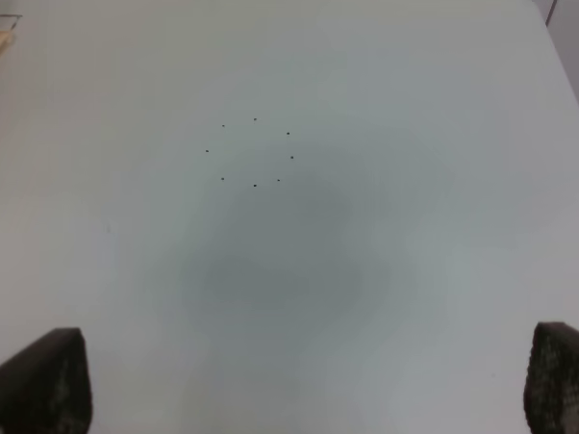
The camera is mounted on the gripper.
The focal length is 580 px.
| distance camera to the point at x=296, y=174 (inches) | 20.1 |
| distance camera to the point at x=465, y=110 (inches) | 22.8 |
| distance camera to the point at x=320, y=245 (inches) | 18.1 |
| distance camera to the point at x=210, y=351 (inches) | 15.6 |
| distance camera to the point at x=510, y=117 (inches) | 22.6 |
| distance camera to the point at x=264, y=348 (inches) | 15.7 |
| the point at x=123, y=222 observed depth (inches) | 18.4 |
